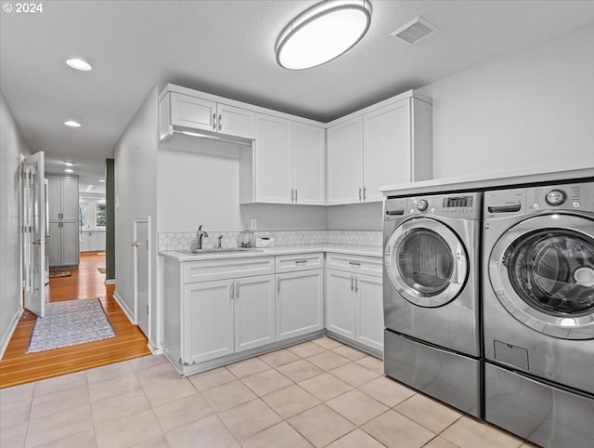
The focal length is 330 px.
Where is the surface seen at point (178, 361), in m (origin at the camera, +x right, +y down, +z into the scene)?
(-0.92, 1.07, 2.56)

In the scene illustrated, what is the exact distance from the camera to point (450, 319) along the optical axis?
2.07m

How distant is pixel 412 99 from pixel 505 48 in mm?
721

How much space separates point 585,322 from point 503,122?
5.37 ft

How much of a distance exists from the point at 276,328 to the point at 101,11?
2655mm

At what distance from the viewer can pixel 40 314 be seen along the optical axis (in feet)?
13.4

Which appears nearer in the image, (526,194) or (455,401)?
(526,194)

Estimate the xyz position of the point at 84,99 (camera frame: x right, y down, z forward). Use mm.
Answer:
(-2249, -1314, 3480)

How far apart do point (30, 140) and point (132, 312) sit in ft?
11.5

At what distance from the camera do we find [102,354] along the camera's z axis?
298 centimetres

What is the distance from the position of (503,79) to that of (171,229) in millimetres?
3047

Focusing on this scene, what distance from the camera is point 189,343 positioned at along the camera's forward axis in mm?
2533

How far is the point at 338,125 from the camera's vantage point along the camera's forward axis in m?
3.63

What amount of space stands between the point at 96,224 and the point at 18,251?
965 centimetres

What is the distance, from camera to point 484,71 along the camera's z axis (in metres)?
2.68

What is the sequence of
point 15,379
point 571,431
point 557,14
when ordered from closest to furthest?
point 571,431, point 557,14, point 15,379

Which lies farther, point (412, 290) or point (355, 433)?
point (412, 290)

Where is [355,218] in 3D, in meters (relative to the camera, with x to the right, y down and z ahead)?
(0.67, -0.06, 3.81)

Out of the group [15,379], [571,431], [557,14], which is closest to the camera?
[571,431]

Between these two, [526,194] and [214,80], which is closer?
[526,194]

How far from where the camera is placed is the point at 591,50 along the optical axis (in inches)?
83.8

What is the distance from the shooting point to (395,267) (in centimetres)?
239

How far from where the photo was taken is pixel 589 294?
5.13 feet
